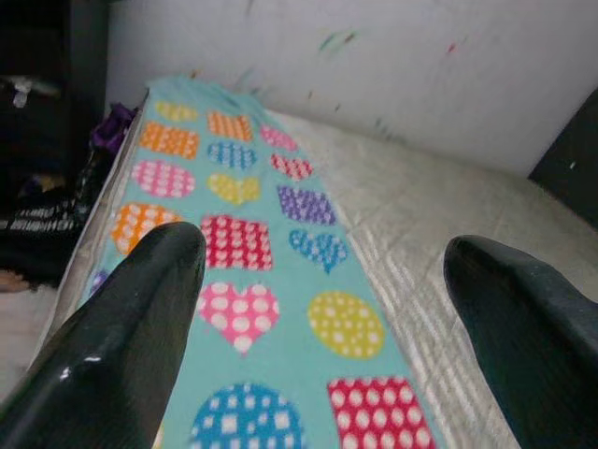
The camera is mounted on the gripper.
(1) How much distance separates the camera from the surface at x=211, y=336? Roughly is fine. Reply in plain English.
Solution: 50 cm.
(2) With the surface at x=261, y=383 as zero, what's the depth of the surface at x=31, y=161? Roughly is fine. Reply in plain English.
Solution: 48 cm.
(3) Measure the straight-line distance from the surface at x=321, y=39 to the surface at x=221, y=182. Roughly is fine. Reply in plain English.
Solution: 71 cm
(4) how much behind the surface at x=293, y=410 is the surface at x=377, y=178
Roughly is fine. Reply in plain English.
Solution: Something like 69 cm.
(5) Which of the two, the surface at x=221, y=182 or the surface at x=321, y=39, is further from the camera? Reply in plain English.
Solution: Farther: the surface at x=321, y=39
